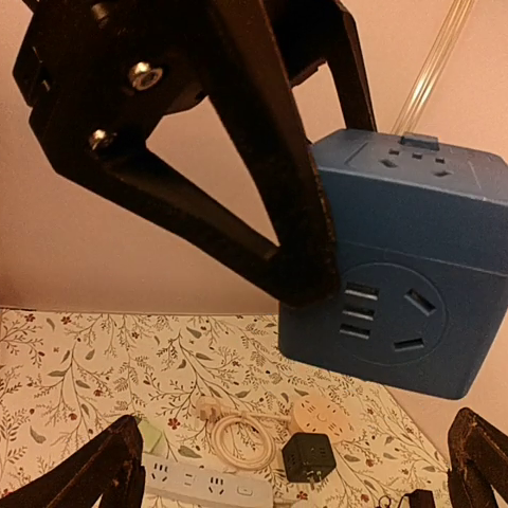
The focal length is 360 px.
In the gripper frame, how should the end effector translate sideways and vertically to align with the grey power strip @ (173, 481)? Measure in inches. Move 5.4 inches to the left and 11.9 inches down.
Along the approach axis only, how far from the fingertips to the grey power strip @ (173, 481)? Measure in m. Estimated 0.143 metres.
